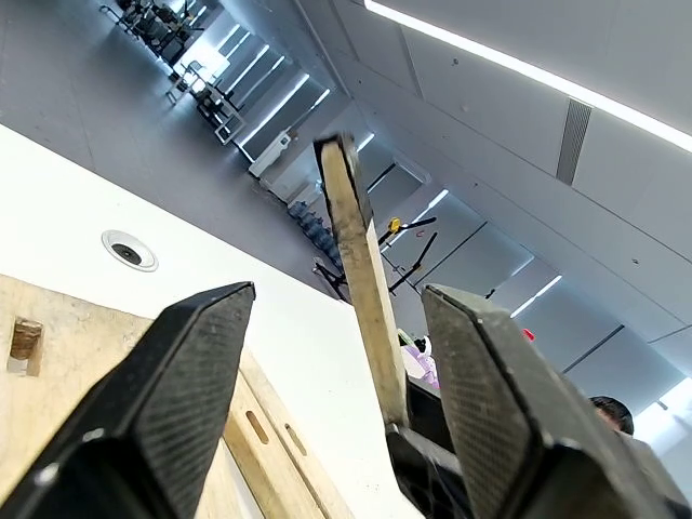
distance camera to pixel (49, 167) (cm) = 31.7
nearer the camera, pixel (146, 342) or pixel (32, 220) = pixel (146, 342)
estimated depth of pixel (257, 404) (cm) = 28.3
